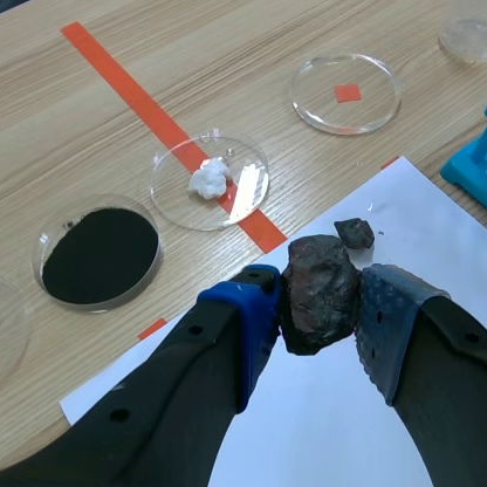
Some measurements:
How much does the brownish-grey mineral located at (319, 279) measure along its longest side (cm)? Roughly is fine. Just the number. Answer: 4
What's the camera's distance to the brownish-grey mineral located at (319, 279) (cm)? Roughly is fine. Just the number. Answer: 14
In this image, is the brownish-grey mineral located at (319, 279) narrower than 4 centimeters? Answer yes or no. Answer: Yes.
